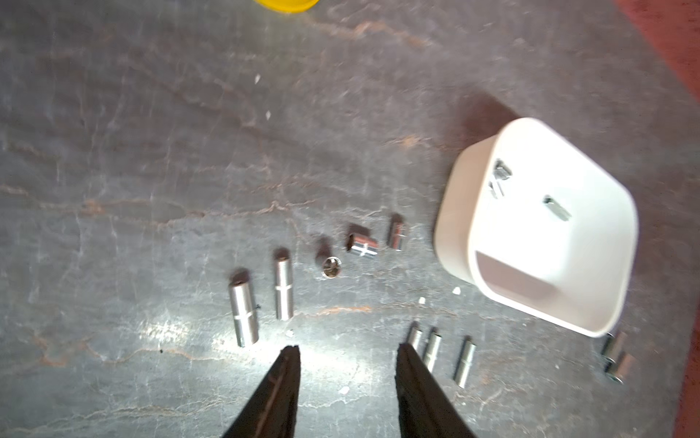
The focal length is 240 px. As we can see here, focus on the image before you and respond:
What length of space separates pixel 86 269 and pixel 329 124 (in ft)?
0.701

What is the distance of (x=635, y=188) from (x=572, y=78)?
8.76 inches

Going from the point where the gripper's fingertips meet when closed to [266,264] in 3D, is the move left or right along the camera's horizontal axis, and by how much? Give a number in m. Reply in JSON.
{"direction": "left", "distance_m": 0.072}

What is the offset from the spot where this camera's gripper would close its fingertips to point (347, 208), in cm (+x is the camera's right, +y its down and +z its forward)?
(0.0, -5.8, 14.5)

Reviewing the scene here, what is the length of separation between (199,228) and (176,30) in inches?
5.72

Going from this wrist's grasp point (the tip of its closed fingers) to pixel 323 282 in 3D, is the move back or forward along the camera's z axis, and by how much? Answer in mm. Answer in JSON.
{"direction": "forward", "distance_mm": 138}

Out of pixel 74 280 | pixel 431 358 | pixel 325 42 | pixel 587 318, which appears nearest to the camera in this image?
pixel 74 280

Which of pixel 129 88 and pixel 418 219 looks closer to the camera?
pixel 129 88

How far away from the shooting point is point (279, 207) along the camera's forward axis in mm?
219

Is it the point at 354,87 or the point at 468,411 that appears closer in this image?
the point at 354,87

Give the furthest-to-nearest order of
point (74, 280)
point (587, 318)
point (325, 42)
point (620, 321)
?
point (620, 321)
point (587, 318)
point (325, 42)
point (74, 280)

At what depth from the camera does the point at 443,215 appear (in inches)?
10.26

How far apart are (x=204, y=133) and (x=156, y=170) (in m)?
0.044

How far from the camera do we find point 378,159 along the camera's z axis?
0.824 ft

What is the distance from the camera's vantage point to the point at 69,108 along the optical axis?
0.558ft

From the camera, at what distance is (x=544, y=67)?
1.090ft

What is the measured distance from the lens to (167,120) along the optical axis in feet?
0.622

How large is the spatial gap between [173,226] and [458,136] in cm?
29.6

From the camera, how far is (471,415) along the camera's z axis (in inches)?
11.78

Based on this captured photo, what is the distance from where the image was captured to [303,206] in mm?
226

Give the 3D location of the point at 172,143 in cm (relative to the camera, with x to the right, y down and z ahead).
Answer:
(-13.6, -5.3, 19.1)

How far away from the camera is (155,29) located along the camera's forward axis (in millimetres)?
186

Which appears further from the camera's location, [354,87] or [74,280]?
[354,87]

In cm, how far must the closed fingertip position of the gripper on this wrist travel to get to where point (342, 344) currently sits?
16.0

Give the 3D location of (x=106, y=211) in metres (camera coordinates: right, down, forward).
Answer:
(-0.175, -0.004, 0.178)

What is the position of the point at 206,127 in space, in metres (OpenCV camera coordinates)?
(-0.114, -0.068, 0.199)

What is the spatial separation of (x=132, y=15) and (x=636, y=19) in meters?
0.691
